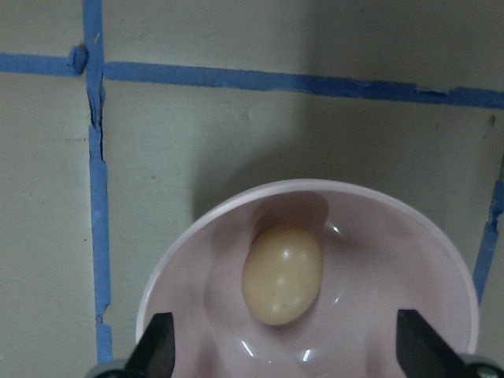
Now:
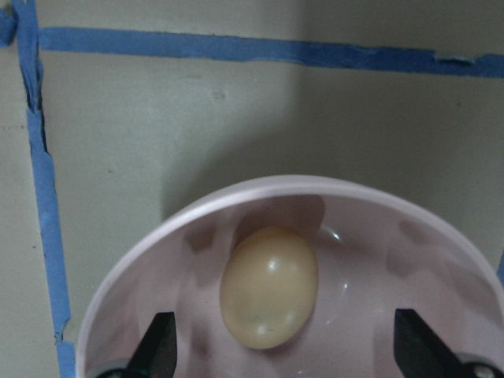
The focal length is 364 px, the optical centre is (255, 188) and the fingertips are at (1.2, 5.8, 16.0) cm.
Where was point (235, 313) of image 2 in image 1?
[254, 295]
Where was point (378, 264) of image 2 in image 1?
[373, 256]
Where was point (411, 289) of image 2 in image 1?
[400, 278]
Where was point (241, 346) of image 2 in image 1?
[259, 323]
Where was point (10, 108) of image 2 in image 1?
[76, 124]
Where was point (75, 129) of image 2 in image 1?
[127, 142]
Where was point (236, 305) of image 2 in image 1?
[255, 288]
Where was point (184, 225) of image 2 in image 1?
[215, 221]
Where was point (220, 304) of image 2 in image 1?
[241, 288]
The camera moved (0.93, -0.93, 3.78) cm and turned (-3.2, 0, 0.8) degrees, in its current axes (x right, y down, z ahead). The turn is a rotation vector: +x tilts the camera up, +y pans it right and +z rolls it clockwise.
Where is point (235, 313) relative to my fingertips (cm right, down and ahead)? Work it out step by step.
Same point in image 1: (254, 295)
Lens distortion: small
Without the rotation = (254, 295) rotated by (3.2, 0, -0.8) degrees = (255, 273)
Shift in y = 273 - 313 = -40 px
Pixels from centre = 273 - 188 = 85 px
Depth = (focal length * move down - pixels from centre * move ahead) / shift = (364 * (-0.93) - 85 * 3.78) / (-40) = (-338.52 - 321.3) / (-40) = -659.82 / (-40) = 16.5 cm
Right of the camera = (x - centre x) * depth / focal length = (235 - 255) * 16.5 / 364 = -0.9 cm
Down from the camera = (y - centre y) * depth / focal length = (313 - 188) * 16.5 / 364 = 5.7 cm
From the fingertips = (right, down, depth) - fingertips = (-0.9, 5.7, 16.5) - (1.2, 5.8, 16.0) = (-2.1, -0.1, 0.5) cm
Between the fingers? maybe
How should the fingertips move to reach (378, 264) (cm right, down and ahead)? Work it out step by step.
Same point in image 1: (373, 256)
Lens distortion: small
Without the rotation = (373, 256) rotated by (3.2, 0, -0.8) degrees = (373, 234)
Shift in y = 234 - 264 = -30 px
Pixels from centre = 234 - 188 = 46 px
Depth = (focal length * move down - pixels from centre * move ahead) / shift = (364 * (-0.93) - 46 * 3.78) / (-30) = (-338.52 - 173.88) / (-30) = -512.4 / (-30) = 17.1 cm
Right of the camera = (x - centre x) * depth / focal length = (378 - 255) * 17.1 / 364 = 5.8 cm
Down from the camera = (y - centre y) * depth / focal length = (264 - 188) * 17.1 / 364 = 3.6 cm
From the fingertips = (right, down, depth) - fingertips = (5.8, 3.6, 17.1) - (1.2, 5.8, 16.0) = (4.6, -2.2, 1.1) cm
Between the fingers? no
